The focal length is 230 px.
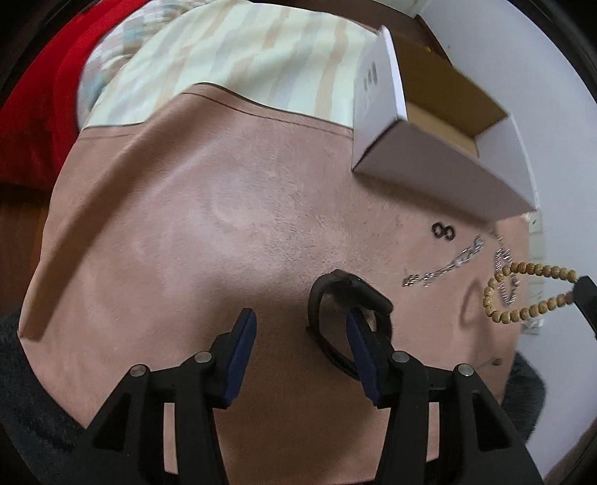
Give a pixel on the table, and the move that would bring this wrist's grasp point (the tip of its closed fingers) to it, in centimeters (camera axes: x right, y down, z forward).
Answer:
(186, 243), offset (-7.2, -4.1, 0.3)

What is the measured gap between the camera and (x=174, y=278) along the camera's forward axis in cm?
12.9

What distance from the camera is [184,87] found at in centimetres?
13.8

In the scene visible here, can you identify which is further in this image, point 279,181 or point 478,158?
point 478,158

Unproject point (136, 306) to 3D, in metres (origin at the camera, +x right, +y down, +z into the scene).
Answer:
(-0.110, 0.036, 0.121)

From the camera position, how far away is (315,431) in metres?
0.136

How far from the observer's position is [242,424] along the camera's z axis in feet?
0.416

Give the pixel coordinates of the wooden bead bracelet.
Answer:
(530, 295)

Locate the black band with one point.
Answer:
(335,317)

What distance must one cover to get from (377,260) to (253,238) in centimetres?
8.8

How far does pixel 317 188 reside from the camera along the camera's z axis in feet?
0.505

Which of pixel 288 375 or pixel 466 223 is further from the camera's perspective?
pixel 466 223

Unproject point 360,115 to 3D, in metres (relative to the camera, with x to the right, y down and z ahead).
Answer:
(0.047, -0.107, 0.151)

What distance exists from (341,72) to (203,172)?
0.163m

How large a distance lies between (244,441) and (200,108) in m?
0.243

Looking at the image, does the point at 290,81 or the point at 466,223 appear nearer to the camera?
the point at 290,81

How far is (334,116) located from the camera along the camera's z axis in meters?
0.164

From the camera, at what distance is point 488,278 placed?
183 mm

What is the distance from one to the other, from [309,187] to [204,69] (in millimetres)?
150

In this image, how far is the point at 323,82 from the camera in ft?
0.535
